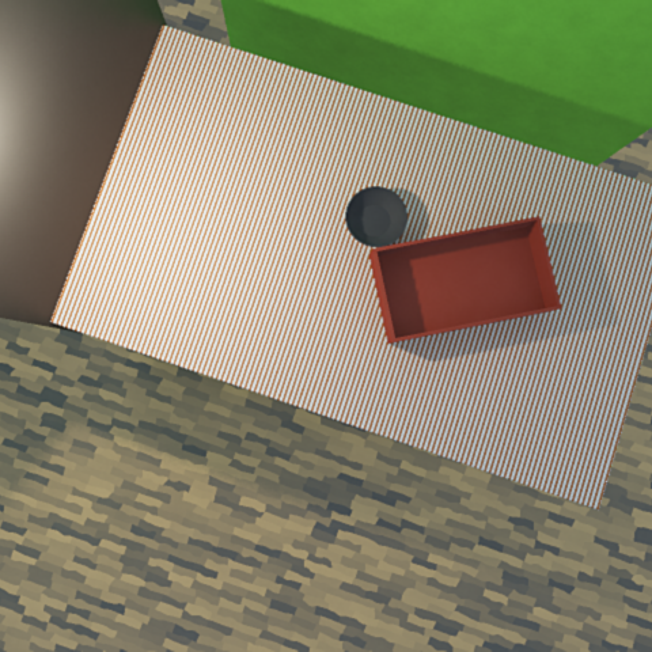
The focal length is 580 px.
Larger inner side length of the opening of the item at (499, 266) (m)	0.30
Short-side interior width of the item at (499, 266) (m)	0.16
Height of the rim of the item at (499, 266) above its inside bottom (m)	0.05
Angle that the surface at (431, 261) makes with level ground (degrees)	0
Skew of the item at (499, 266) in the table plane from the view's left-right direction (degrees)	11
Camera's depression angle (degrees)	85
